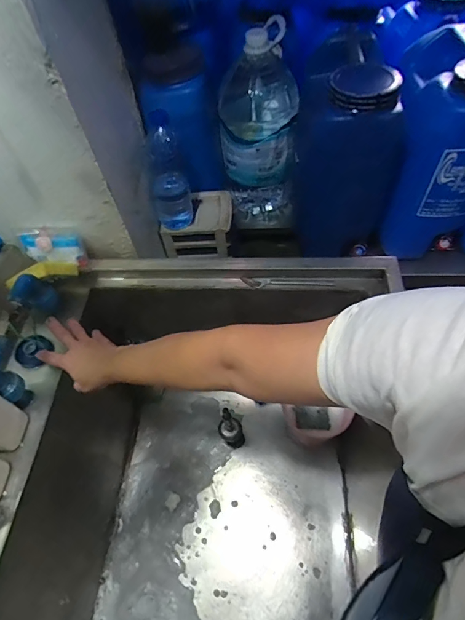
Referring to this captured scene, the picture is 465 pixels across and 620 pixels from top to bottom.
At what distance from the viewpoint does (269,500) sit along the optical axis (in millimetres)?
818

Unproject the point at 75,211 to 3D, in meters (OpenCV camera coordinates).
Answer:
(-0.269, -0.169, 0.632)

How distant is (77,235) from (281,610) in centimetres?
81.1

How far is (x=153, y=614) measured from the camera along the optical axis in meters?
0.719

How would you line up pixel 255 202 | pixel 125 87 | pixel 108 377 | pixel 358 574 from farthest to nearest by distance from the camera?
pixel 255 202
pixel 358 574
pixel 125 87
pixel 108 377

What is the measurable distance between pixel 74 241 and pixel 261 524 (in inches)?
27.24

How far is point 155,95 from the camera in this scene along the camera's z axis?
0.775m

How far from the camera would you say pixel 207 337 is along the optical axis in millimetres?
404

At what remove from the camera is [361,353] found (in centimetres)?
26.4

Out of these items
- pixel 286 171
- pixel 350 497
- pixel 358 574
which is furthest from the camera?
pixel 286 171

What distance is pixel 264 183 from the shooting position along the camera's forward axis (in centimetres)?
96.1

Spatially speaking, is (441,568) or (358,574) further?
(358,574)

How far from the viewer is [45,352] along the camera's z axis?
1.995 ft

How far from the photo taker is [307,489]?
825mm

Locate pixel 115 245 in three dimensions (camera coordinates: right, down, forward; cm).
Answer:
(-22.0, -12.2, 69.3)

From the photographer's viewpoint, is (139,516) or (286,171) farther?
(286,171)

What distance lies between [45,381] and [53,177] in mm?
328

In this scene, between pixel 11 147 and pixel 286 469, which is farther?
pixel 286 469

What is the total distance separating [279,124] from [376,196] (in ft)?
0.994

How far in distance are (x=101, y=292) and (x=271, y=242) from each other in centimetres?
52.3

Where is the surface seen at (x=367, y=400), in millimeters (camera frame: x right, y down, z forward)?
(102, 68, 278)

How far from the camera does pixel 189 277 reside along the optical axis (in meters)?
0.689

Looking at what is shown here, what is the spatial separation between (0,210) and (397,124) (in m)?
0.706
